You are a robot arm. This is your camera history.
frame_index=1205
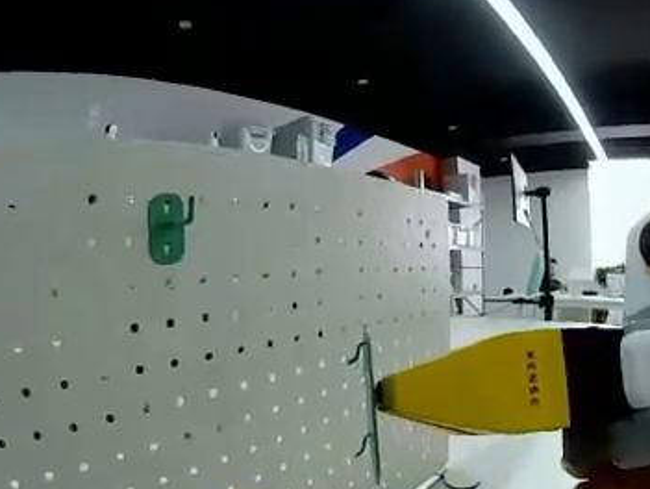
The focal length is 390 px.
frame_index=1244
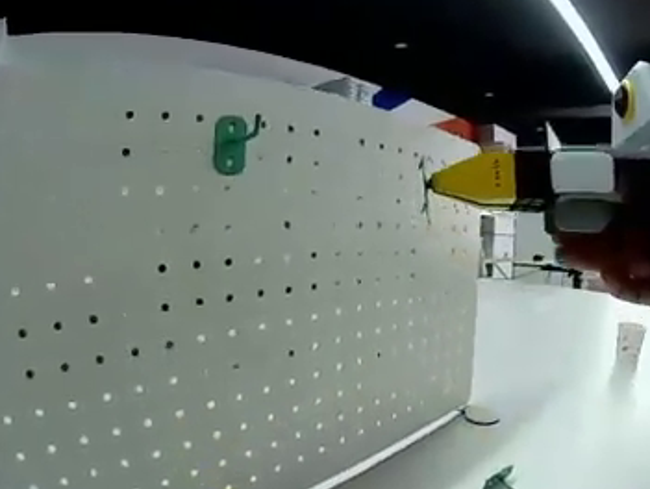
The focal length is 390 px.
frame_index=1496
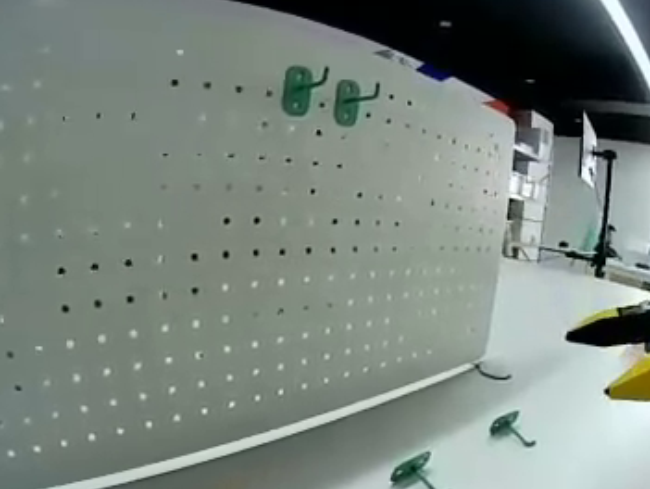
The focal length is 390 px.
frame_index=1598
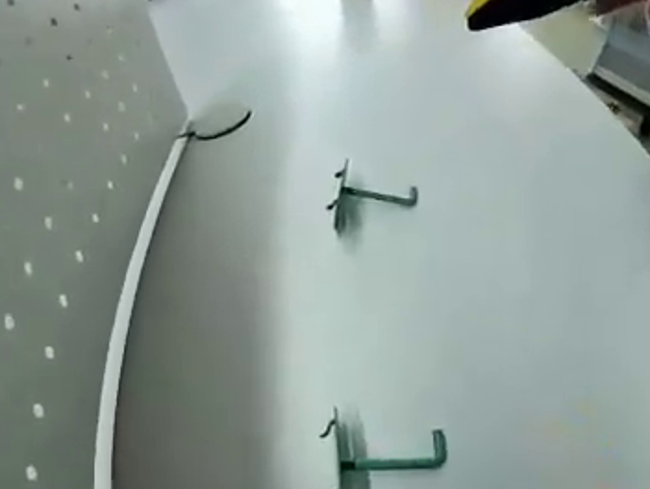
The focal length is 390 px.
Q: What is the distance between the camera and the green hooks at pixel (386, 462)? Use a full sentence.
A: The depth at the green hooks at pixel (386, 462) is 127mm.
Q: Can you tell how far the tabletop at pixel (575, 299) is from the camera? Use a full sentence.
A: The estimated depth of the tabletop at pixel (575, 299) from the camera is 155mm.
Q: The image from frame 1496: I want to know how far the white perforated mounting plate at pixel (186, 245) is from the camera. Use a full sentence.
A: From the lens, the white perforated mounting plate at pixel (186, 245) is about 283mm away.
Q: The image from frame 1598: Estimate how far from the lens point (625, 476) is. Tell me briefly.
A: Measured from the camera, point (625, 476) is 99mm away.
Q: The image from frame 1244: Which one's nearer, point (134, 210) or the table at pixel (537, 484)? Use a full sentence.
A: Measured from the camera, the closer of point (134, 210) and the table at pixel (537, 484) is point (134, 210).
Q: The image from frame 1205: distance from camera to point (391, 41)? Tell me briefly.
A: Along the camera's viewing axis, point (391, 41) is 2836mm out.
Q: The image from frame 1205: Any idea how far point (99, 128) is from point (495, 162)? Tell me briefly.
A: The Euclidean distance from point (99, 128) to point (495, 162) measures 4721mm.
